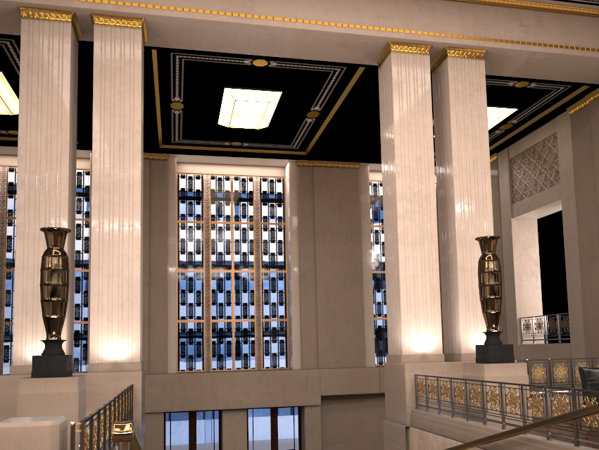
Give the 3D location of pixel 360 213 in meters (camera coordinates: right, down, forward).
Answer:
(1.70, -0.30, 17.26)

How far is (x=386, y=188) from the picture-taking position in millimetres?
10823

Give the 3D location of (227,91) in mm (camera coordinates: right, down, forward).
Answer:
(-1440, -2657, 12884)

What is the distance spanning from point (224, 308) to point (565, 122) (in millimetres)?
9545

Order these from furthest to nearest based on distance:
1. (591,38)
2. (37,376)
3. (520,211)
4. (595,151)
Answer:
1. (520,211)
2. (595,151)
3. (591,38)
4. (37,376)

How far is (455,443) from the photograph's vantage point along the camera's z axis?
25.2 ft

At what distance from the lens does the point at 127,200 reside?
942 centimetres

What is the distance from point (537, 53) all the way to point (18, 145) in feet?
28.7

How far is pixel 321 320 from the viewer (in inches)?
647

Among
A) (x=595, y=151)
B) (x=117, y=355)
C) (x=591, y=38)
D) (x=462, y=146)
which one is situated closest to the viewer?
(x=117, y=355)

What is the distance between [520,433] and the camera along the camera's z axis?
234 inches

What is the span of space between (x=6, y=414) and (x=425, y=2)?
30.0 ft

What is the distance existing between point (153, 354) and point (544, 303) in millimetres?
11604

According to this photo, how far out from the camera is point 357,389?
15.9 metres

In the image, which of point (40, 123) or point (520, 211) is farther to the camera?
point (520, 211)

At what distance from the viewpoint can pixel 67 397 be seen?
722cm

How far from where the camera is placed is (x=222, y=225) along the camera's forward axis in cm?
1711

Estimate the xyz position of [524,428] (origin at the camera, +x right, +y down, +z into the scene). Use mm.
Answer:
(2174, 1964, 5780)

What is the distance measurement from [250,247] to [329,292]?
2525 mm

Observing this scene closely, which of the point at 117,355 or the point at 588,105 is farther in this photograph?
the point at 588,105

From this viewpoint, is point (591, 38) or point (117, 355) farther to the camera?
point (591, 38)

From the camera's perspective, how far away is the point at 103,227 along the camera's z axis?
30.5 ft

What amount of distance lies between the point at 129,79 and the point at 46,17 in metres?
1.49
